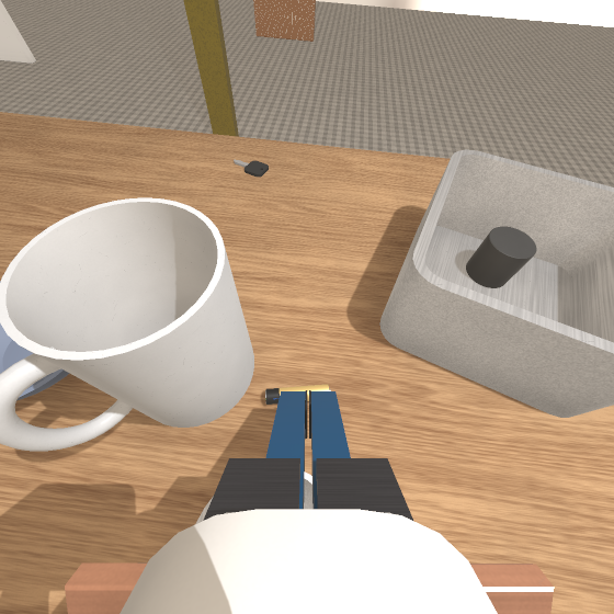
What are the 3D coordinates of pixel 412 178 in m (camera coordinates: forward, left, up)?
(0.359, -0.132, 0.160)

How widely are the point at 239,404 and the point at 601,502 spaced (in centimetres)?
23.6

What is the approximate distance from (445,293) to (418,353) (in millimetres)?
73

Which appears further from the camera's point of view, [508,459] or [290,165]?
[290,165]

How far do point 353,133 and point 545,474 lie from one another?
1820mm

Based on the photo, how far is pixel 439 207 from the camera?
0.667 ft

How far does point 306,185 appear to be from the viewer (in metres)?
0.342

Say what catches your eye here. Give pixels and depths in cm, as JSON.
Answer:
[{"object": "mug", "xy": [123, 300], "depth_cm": 18.0}, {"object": "battery", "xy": [274, 393], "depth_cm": 19.7}, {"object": "bin", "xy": [544, 286], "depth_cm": 26.8}, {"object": "cylinder", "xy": [500, 257], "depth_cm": 23.6}, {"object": "key", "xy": [253, 168], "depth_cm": 35.1}]

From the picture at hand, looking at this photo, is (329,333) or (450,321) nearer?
(450,321)

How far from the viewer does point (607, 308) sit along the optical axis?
0.216 meters

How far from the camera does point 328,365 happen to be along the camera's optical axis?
0.220 metres

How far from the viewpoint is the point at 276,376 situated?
0.701 ft

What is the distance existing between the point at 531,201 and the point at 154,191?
37.7cm

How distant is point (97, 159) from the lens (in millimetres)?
354

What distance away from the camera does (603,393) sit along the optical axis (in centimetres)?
16.8

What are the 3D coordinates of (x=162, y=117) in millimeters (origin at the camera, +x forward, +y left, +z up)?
(1646, 821, 1077)

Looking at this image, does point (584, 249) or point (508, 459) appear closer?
point (508, 459)

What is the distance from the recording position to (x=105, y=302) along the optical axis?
0.552ft
